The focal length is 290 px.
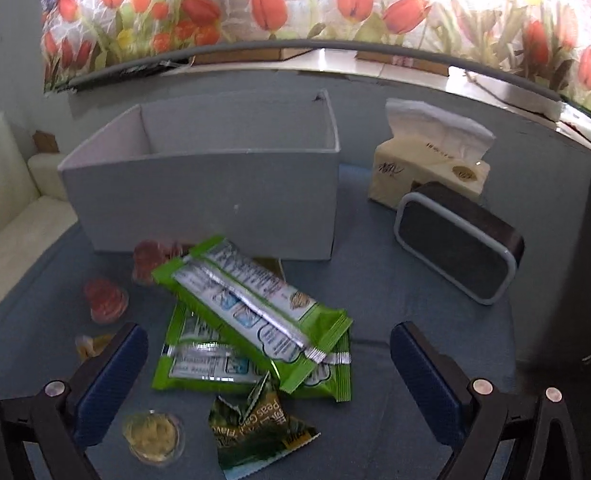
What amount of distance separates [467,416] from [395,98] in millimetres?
478

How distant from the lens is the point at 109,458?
0.462ft

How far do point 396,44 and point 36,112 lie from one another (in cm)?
129.8

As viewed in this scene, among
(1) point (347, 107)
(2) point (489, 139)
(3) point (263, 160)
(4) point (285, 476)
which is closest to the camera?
(4) point (285, 476)

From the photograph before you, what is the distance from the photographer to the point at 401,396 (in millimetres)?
191

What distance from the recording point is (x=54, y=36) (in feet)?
1.436

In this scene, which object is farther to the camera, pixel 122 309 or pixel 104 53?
pixel 104 53

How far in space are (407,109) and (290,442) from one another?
32.8 centimetres

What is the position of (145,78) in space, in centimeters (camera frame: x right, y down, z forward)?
(-34.1, -38.5, 55.0)

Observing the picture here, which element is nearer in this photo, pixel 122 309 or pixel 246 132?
pixel 122 309

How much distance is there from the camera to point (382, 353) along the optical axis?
21.8 centimetres

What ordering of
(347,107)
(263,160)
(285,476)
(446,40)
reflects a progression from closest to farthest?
1. (285,476)
2. (263,160)
3. (446,40)
4. (347,107)

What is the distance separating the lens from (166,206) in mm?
256

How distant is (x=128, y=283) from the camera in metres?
0.269

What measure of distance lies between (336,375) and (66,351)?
24.7cm

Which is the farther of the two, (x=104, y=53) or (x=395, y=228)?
(x=104, y=53)

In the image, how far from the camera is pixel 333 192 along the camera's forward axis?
24.0 cm

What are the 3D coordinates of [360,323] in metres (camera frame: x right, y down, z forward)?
(0.056, 0.070, 0.241)

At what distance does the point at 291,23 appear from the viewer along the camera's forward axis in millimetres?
389

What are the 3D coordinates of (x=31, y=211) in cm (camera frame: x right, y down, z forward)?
(-104.9, -11.6, 82.1)

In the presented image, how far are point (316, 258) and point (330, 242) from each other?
0.025 metres

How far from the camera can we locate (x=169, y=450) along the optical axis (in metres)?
0.154

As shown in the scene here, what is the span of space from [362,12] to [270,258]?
1.313 feet
